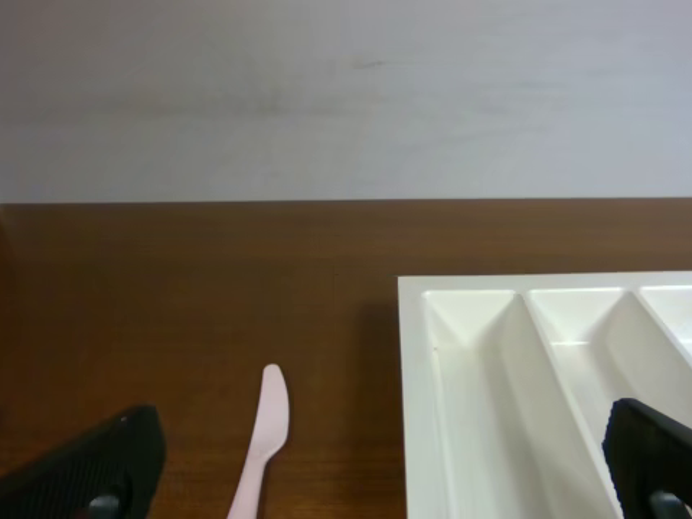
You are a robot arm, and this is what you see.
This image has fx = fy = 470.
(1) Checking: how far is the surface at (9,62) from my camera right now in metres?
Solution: 0.581m
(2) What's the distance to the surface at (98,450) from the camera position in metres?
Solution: 0.079m
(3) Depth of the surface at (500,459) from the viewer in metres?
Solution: 0.276m
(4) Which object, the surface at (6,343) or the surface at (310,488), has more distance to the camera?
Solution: The surface at (6,343)
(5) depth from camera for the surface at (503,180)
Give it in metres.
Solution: 0.591m
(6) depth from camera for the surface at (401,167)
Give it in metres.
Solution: 0.595m
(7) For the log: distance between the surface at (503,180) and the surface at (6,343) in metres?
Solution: 0.542m
